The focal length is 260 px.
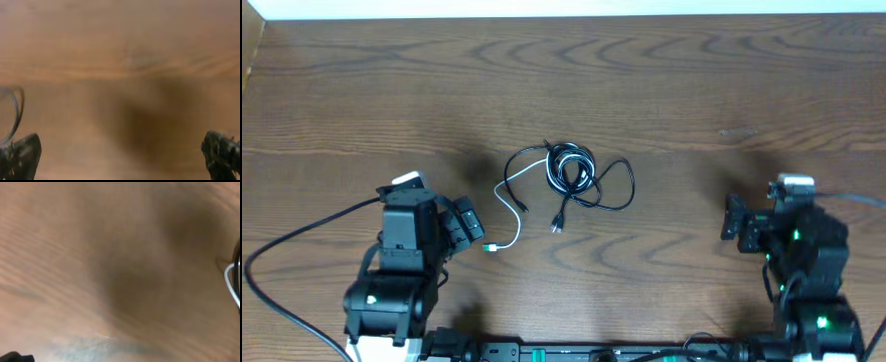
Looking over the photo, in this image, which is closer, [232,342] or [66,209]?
[232,342]

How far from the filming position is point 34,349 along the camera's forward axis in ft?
0.882

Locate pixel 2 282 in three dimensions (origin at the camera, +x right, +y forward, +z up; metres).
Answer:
(-0.119, 0.284, -0.011)

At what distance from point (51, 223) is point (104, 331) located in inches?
5.17

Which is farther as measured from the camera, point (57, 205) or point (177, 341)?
point (57, 205)

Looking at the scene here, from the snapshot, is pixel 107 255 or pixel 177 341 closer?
pixel 177 341

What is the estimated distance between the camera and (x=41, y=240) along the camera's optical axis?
0.294m

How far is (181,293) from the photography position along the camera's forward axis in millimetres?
280

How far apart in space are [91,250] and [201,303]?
0.133 meters

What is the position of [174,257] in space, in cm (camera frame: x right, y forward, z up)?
(6.2, 28.9, 1.6)

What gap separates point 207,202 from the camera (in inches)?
12.02

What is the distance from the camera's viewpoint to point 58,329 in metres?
0.273

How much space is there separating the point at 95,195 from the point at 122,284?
4.29 inches

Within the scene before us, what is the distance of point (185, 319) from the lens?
0.898 feet

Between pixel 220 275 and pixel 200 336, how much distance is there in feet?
0.238

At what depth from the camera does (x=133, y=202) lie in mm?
305

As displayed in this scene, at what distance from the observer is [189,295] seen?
280 mm

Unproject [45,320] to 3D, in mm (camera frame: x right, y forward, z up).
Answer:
(-74, 275, -49)

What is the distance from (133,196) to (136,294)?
11.5 centimetres

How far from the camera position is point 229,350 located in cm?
26.6
